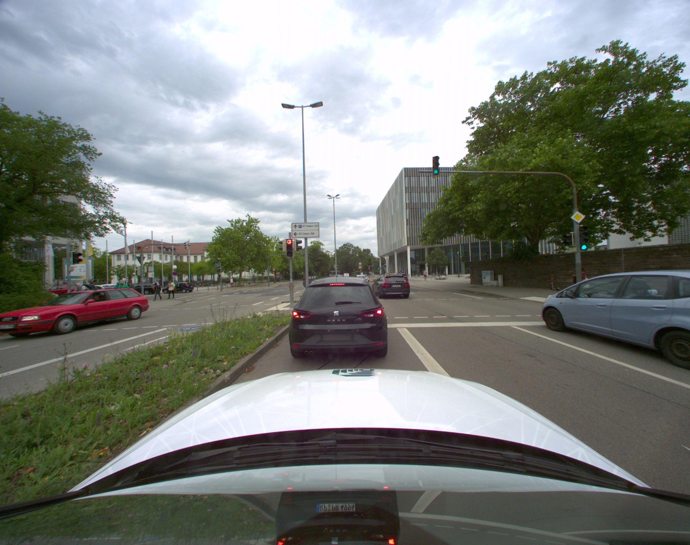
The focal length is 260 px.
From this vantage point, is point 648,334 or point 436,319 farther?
point 436,319

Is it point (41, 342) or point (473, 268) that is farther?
point (473, 268)

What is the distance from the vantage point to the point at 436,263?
50.6 metres

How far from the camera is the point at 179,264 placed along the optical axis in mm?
58240

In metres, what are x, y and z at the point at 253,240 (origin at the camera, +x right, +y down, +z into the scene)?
(-16.44, -5.12, 43.83)

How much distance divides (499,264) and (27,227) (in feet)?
123

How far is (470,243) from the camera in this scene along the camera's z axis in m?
64.6

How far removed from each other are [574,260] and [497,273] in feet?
23.5

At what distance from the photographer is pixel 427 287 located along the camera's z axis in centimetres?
2719

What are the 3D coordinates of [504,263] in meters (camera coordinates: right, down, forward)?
(12.91, -0.65, 21.56)

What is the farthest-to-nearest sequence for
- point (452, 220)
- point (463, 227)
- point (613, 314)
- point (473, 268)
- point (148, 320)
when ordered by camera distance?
point (473, 268), point (463, 227), point (452, 220), point (148, 320), point (613, 314)

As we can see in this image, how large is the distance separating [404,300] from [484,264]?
14.3m

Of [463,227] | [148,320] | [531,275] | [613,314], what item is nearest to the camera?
[613,314]

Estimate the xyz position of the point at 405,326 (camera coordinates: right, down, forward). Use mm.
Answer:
(1504, 1496, 7014)

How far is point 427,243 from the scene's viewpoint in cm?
2193

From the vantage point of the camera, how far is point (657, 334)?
166 inches

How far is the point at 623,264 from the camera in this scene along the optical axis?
1308cm

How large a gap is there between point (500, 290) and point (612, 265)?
578cm

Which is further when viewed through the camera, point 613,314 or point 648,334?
point 613,314

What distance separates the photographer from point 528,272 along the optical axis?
1904cm

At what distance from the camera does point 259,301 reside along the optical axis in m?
17.1

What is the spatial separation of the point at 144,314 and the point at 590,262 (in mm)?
23255

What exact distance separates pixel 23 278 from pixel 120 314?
1218 centimetres
